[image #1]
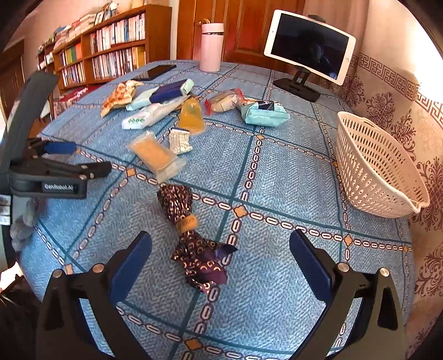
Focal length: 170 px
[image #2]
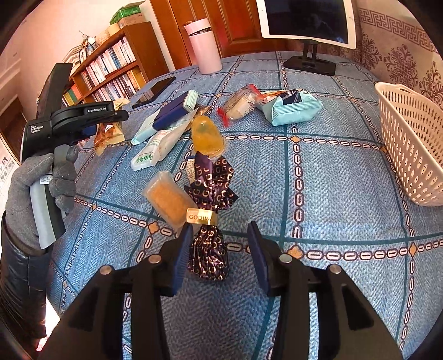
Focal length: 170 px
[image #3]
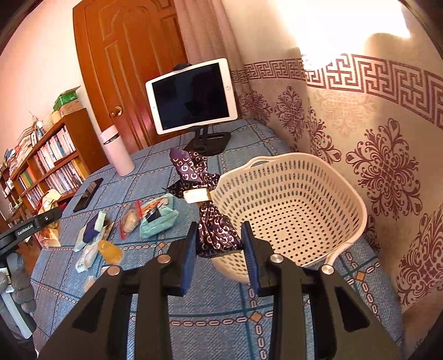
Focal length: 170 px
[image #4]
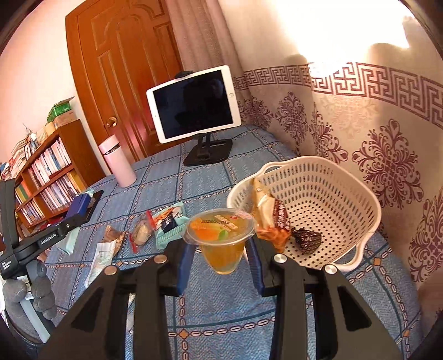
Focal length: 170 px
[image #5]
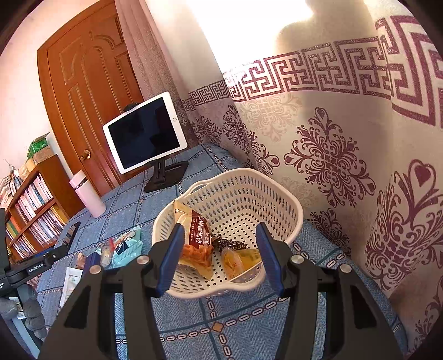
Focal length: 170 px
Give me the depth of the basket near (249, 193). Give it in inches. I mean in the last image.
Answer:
Around 10.2 inches.
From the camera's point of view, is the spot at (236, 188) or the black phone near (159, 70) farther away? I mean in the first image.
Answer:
The black phone near (159, 70).
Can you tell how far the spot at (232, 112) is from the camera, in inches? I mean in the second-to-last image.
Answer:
Around 16.1 inches.
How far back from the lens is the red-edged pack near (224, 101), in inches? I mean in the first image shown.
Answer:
Around 9.9 inches.
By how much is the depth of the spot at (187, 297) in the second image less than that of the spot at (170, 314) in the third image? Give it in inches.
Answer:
1.9 inches.
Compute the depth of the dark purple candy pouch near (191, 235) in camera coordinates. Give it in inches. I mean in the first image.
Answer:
Around 4.6 inches.
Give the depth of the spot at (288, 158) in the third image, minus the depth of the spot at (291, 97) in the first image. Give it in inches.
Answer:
-5.4 inches.
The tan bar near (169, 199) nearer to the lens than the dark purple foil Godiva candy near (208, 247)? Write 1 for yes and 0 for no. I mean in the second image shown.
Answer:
0
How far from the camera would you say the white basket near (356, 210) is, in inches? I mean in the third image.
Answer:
Around 5.2 inches.
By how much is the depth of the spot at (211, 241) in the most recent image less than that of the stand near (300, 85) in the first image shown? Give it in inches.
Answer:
7.1 inches.
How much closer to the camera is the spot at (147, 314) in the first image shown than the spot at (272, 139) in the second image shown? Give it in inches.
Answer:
3.8 inches.
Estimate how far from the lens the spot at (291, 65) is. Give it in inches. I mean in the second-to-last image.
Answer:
Around 11.8 inches.
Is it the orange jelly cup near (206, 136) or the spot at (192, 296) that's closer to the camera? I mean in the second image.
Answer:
The spot at (192, 296).
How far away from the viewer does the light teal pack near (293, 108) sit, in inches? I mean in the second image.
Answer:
Around 6.8 inches.
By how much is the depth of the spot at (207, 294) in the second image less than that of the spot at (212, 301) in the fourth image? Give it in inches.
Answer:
2.7 inches.
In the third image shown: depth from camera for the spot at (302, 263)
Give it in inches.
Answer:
Around 6.7 inches.
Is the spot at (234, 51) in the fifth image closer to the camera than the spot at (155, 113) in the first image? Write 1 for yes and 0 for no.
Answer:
1
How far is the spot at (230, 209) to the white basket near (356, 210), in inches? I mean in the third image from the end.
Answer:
Around 6.5 inches.
